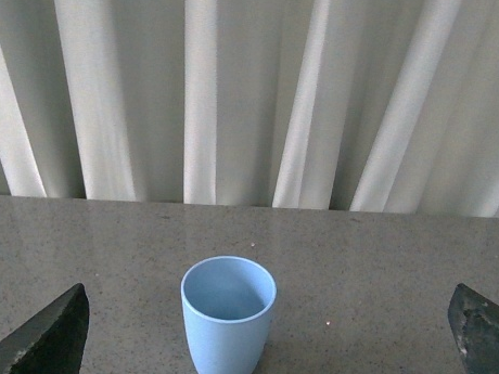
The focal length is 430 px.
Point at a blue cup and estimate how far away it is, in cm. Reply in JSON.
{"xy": [228, 292], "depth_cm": 40.1}
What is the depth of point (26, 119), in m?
0.58
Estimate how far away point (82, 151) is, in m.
0.62
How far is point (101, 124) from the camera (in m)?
0.58
